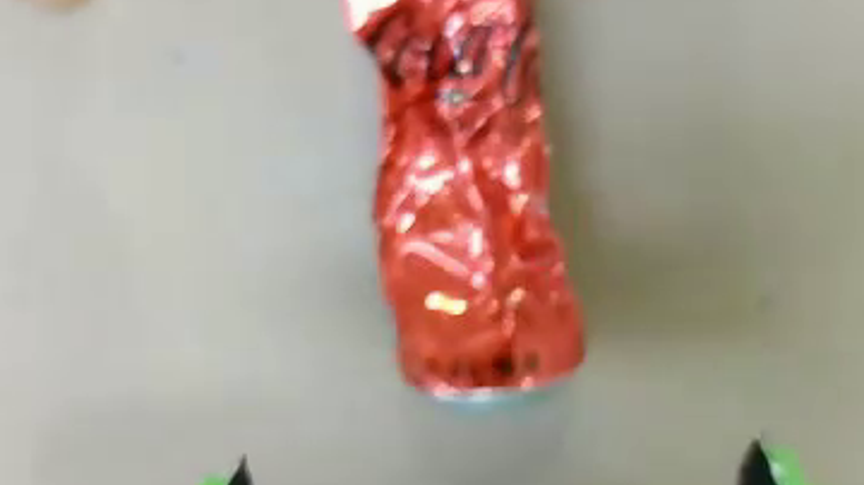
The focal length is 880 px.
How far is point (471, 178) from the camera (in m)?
0.214
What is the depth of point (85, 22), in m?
0.263
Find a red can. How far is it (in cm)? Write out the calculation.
Location: (459, 186)
Endpoints: (379, 162), (546, 140)
Apparent span = √((546 − 379)² + (162 − 140)²) = 168 px
Actual span ≈ 4.2 cm
Depth = focal length × actual span ÷ apparent span = 880 × 4.2 ÷ 168 = 22.0 cm
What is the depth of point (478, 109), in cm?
20.8
